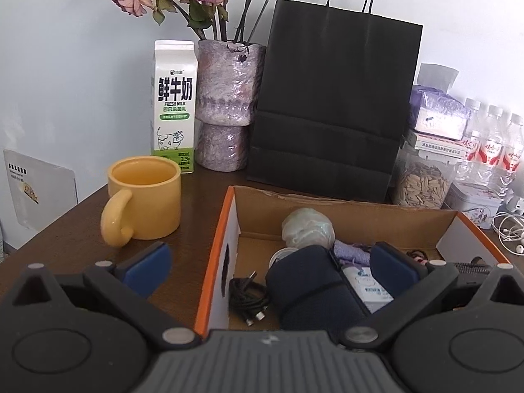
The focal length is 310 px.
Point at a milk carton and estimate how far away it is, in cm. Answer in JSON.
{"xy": [174, 106], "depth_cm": 49.6}
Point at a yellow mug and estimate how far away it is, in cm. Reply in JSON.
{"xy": [143, 198], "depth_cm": 33.4}
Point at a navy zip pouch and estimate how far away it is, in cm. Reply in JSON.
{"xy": [311, 290], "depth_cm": 24.7}
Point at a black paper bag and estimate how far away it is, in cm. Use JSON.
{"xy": [331, 98], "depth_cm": 50.3}
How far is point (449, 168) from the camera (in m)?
0.488
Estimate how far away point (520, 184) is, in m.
0.526
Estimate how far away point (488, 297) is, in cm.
6.5
